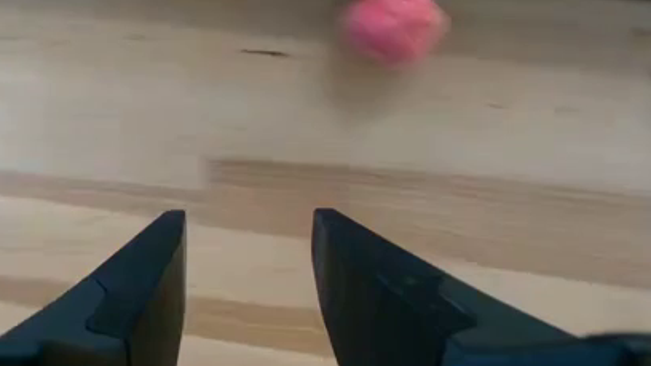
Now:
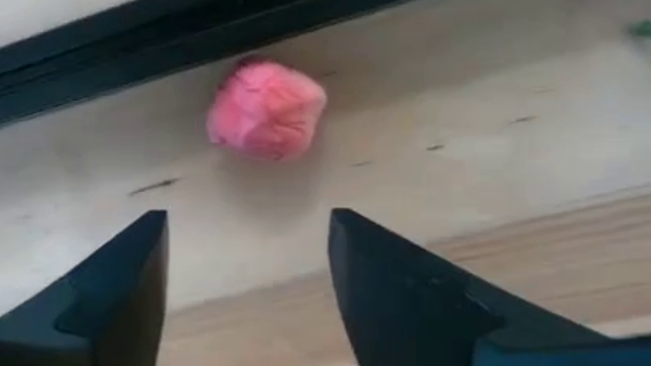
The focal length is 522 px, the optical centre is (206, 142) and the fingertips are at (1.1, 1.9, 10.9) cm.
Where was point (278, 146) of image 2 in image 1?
[398, 51]
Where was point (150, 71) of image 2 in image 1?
out of view
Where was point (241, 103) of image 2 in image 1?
[390, 4]
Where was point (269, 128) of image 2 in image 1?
[401, 33]
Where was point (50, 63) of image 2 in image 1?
out of view
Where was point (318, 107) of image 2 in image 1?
[438, 35]
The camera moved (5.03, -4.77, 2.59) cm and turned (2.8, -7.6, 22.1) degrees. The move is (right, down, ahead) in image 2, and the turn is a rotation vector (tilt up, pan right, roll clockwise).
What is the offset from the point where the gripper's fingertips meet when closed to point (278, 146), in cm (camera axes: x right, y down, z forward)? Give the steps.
Match in image 1: (398, 51)
Lens distortion: small
Without the rotation = (398, 51) rotated by (-2.8, 7.6, -22.1) degrees = (430, -9)
Shift in y = -9 - 146 = -155 px
Pixels from centre = -9 - 142 = -151 px
Depth = (focal length * move down - pixels from centre * move ahead) / shift = (522 * (-4.77) - (-151) * 2.59) / (-155) = (-2489.94 - (-391.09)) / (-155) = -2098.85 / (-155) = 13.5 cm
Right of the camera = (x - centre x) * depth / focal length = (278 - 206) * 13.5 / 522 = 1.9 cm
Down from the camera = (y - centre y) * depth / focal length = (146 - 142) * 13.5 / 522 = 0.1 cm
From the fingertips = (right, down, depth) - fingertips = (1.9, 0.1, 13.5) - (1.1, 1.9, 10.9) = (0.8, -1.8, 2.6) cm
Between the fingers? no
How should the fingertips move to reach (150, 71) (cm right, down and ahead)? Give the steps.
Match in image 1: out of view, so can't triangulate
Depth ~ 14.3 cm
Right of the camera = (x - centre x) * depth / focal length = (150 - 206) * 14.3 / 522 = -1.5 cm
Down from the camera = (y - centre y) * depth / focal length = (71 - 142) * 14.3 / 522 = -1.9 cm
From the fingertips = (right, down, depth) - fingertips = (-1.5, -1.9, 14.3) - (1.1, 1.9, 10.9) = (-2.6, -3.8, 3.4) cm
Between the fingers? no
